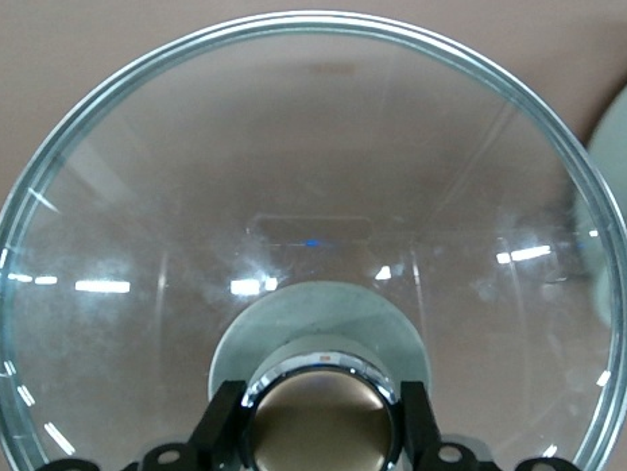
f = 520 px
### If I'm looking through this camera, how far away is the surface at 302,293? Roughly is fine.
16 centimeters.

### Which is closest to the camera between the surface at 72,301 and the surface at 620,33?
The surface at 72,301.

### what is distance of the surface at 425,2 to the camera
Roughly is fine.
35 centimeters.

### What distance is the surface at 598,2 from the camera at? Roughly is fine.
34 centimeters.

### Depth to the surface at 255,417, please. Roughly is fine.
14 centimeters.

### Tell me the distance between the surface at 425,2 and the surface at 620,33. Roughly is fine.
15 centimeters.

### Need depth of the surface at 50,251 from the camera. Roughly is fine.
22 centimeters.

### The surface at 50,251 is how far from the surface at 598,2? Roughly is fine.
37 centimeters.

